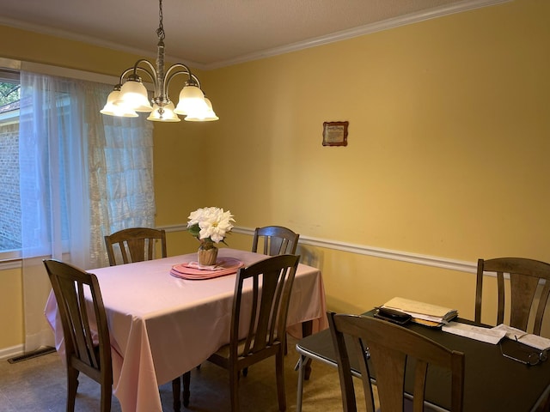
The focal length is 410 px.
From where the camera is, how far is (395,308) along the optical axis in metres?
1.87

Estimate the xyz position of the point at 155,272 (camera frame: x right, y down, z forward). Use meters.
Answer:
(-0.70, 0.39, 2.41)

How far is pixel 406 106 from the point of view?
2727 millimetres

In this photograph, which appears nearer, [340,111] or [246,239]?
[340,111]

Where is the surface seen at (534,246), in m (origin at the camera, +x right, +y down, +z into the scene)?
(1.45, 0.23, 2.28)

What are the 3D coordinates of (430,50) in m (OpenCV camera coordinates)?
(0.99, -0.99, 2.60)

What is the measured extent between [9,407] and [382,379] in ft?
7.37

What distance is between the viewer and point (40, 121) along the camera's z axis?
296 centimetres

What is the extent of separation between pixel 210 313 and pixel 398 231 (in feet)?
4.81

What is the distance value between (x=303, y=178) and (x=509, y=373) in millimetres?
2212

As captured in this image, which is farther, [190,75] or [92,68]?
[92,68]

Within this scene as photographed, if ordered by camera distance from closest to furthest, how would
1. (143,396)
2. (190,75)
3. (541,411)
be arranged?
(541,411)
(143,396)
(190,75)

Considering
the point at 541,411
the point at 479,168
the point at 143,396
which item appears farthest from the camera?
the point at 479,168

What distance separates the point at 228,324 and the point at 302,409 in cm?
72

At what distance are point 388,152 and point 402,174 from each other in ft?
0.61

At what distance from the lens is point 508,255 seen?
238 centimetres

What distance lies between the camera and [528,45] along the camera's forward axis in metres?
2.25

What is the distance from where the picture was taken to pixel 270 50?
136 inches

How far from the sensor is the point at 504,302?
2.05 metres

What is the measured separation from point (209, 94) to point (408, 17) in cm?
208

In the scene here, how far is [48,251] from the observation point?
307 cm

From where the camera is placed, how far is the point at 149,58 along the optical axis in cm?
357

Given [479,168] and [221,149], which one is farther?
[221,149]
